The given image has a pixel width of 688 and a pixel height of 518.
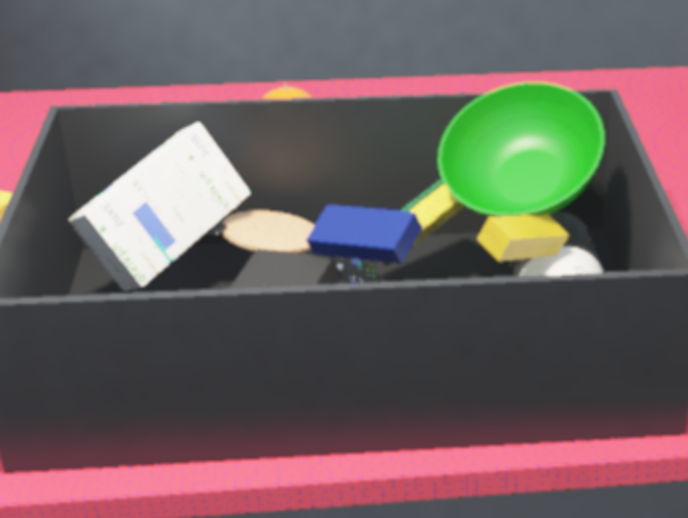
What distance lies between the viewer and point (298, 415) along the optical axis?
114.5 centimetres

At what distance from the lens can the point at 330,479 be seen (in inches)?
44.83

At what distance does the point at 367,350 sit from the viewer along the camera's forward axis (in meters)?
1.112

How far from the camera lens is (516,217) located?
1.247 m

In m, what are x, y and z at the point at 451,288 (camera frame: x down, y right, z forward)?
(0.024, 0.088, 1.083)

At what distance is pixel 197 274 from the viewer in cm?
144.9

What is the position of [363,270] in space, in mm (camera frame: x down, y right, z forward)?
(12, 20, 1324)

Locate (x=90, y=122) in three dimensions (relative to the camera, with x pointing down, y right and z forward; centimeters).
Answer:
(-14.1, -26.3, 143.5)

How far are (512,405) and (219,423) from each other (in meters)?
0.254

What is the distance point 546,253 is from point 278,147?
34.3 cm

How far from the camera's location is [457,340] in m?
1.108

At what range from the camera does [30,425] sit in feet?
3.761

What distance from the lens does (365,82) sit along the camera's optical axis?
1.909 m

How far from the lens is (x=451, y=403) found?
3.742ft

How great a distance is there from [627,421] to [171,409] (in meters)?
0.398
